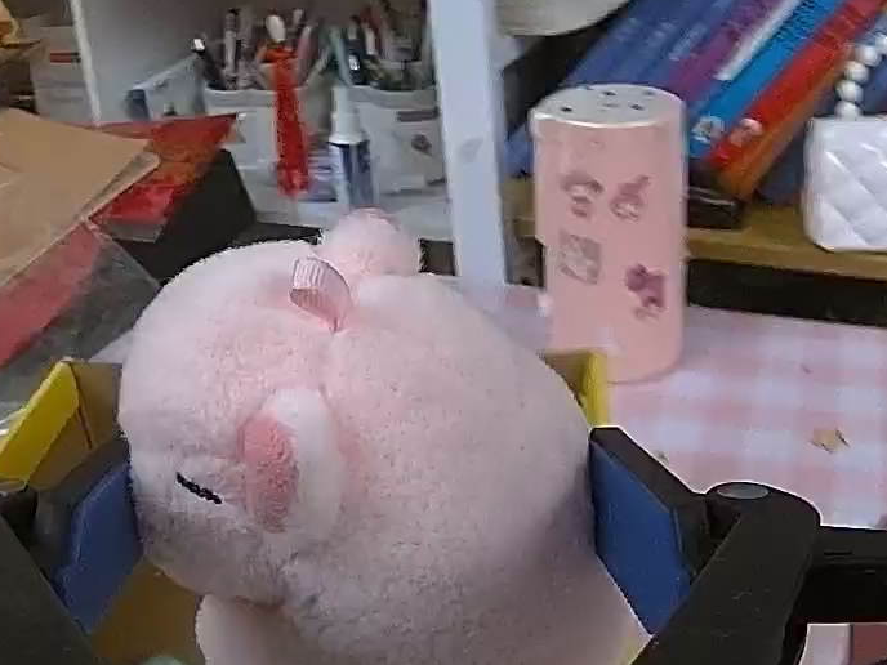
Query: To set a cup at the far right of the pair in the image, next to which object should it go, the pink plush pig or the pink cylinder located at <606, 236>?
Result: the pink cylinder
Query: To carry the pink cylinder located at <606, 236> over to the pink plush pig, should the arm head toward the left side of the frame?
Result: yes
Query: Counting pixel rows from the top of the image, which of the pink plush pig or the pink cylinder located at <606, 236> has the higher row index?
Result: the pink plush pig
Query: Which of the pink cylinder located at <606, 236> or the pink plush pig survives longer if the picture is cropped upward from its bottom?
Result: the pink cylinder
